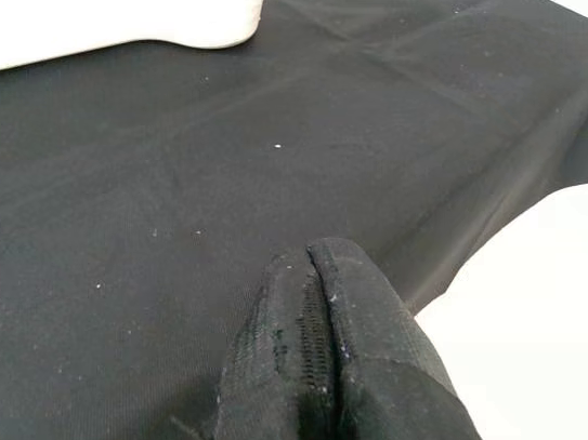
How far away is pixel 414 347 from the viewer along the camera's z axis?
0.064 meters

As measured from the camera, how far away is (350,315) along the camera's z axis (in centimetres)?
6.4

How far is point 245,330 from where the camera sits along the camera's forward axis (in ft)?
0.226

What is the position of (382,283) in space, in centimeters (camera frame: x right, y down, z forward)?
(1.5, 1.1, 7.5)

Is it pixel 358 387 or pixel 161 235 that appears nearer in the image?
pixel 358 387

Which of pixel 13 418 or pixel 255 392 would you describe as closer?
pixel 255 392

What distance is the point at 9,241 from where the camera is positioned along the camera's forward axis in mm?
143

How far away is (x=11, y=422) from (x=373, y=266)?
0.102 m

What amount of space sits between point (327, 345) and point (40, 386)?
9.7 cm

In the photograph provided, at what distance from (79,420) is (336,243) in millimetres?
84

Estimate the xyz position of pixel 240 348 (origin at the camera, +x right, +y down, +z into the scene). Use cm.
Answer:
(-0.8, 1.9, 6.5)

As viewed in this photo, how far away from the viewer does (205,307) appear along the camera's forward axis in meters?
0.142

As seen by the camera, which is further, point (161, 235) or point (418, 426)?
point (161, 235)

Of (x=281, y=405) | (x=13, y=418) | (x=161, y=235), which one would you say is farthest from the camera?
(x=161, y=235)

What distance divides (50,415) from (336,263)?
0.299 feet

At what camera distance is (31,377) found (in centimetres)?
12.0

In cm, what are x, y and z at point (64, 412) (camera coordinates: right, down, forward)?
(-6.0, 5.1, 11.5)

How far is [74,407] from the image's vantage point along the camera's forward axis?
116 millimetres

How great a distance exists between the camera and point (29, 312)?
13.1 cm

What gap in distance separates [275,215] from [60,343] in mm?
87

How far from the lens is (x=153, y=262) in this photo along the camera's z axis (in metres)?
0.150

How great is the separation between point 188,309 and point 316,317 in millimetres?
86

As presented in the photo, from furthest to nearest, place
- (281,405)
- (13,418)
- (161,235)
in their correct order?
(161,235) → (13,418) → (281,405)
